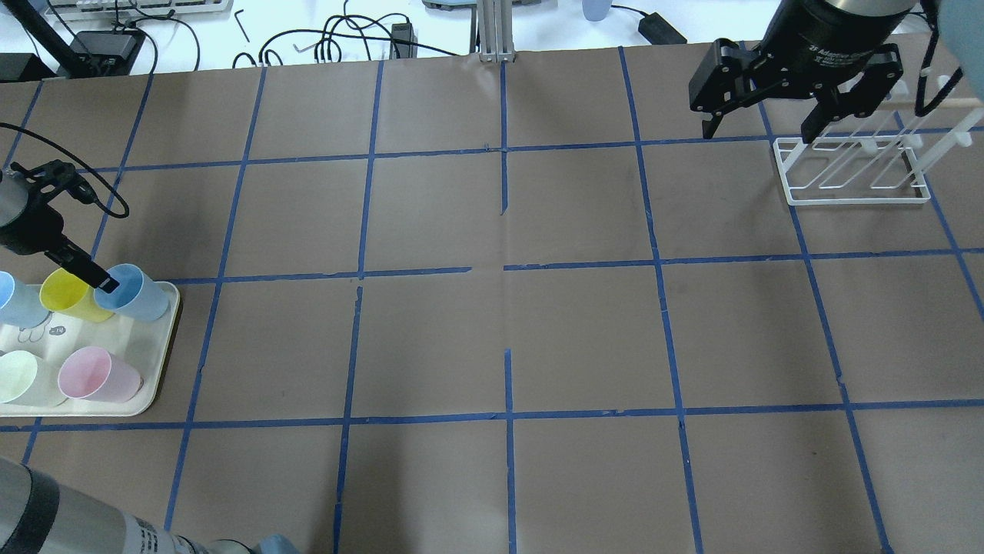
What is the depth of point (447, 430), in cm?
77.8
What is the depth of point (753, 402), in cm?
77.3
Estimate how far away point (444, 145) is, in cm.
99.1
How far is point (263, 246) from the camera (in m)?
0.930
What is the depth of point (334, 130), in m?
1.030
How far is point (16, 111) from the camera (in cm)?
109.1
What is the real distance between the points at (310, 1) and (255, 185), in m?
0.578
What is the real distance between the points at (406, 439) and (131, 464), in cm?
40.5
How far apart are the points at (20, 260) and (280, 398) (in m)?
0.568
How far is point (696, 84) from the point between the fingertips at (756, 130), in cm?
8.9
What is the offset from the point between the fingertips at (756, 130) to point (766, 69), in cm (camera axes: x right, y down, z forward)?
-3.6, -2.4, -8.8
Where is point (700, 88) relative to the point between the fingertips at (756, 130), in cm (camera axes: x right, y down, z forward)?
-7.6, -1.9, -6.0
